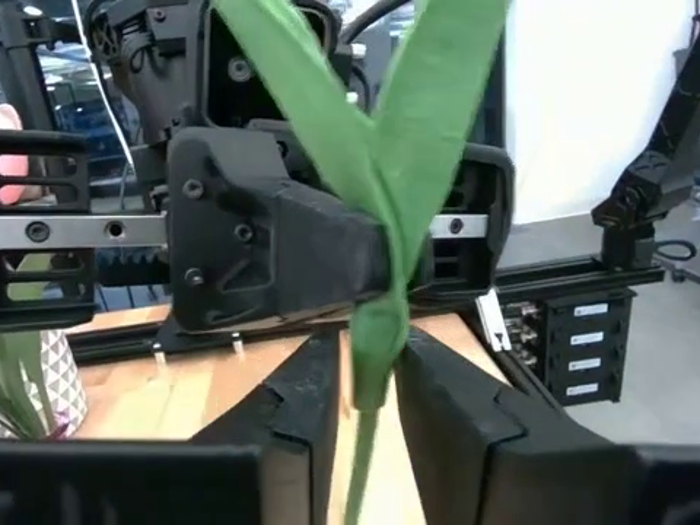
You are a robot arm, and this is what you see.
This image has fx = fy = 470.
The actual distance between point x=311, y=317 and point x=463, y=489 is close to six centimetres.
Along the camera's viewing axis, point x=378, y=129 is nine centimetres out.
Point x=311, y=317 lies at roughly twelve centimetres from the camera.
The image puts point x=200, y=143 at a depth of thirteen centimetres.
